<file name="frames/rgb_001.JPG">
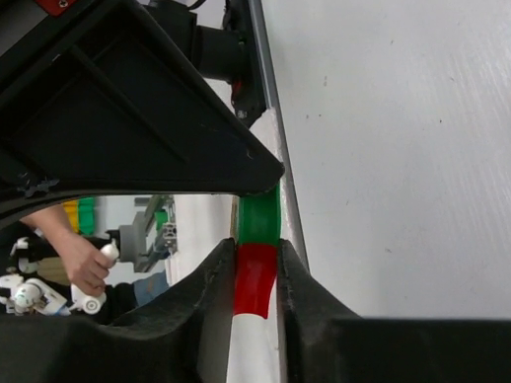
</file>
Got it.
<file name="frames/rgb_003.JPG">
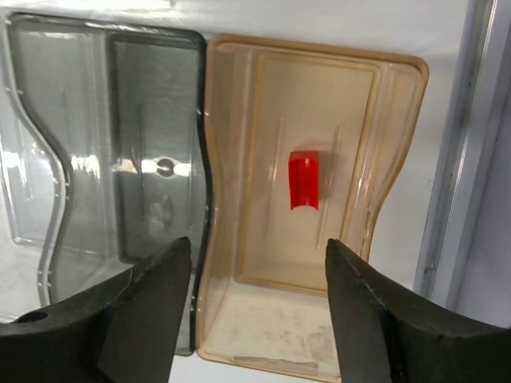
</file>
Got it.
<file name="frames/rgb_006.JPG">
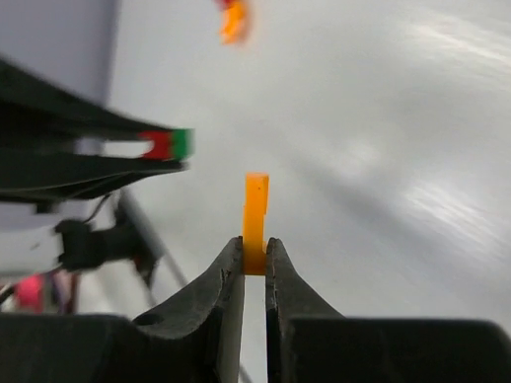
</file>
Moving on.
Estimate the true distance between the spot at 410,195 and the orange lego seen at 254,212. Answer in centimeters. 18.5cm.
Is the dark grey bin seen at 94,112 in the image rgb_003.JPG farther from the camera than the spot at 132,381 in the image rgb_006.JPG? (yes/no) Yes.
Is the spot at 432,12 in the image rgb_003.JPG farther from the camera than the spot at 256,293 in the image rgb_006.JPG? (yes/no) Yes.
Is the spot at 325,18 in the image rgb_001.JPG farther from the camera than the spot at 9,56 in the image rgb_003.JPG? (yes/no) Yes.
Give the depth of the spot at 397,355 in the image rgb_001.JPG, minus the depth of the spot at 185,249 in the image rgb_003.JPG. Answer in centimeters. -11.1cm.
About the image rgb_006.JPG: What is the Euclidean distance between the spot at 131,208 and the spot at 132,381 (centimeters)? 74.5cm.
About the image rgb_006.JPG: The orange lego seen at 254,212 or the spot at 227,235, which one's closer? The orange lego seen at 254,212.
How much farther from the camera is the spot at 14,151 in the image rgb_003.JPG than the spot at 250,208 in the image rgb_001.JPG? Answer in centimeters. 10.5cm.
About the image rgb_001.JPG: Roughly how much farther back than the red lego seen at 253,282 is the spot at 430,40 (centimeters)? 9.3cm.
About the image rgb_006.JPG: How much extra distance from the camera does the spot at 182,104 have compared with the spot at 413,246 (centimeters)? 29.8cm.
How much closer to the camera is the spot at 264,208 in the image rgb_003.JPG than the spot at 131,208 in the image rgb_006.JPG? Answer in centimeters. 51.2cm.
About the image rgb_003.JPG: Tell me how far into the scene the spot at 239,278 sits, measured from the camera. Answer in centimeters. 25.5cm.
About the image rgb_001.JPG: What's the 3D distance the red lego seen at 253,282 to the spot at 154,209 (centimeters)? 91.3cm.
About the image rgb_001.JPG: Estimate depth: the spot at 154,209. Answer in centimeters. 102.3cm.
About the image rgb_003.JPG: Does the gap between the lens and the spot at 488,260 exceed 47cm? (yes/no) No.
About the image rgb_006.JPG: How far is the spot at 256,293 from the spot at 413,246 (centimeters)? 22.4cm.
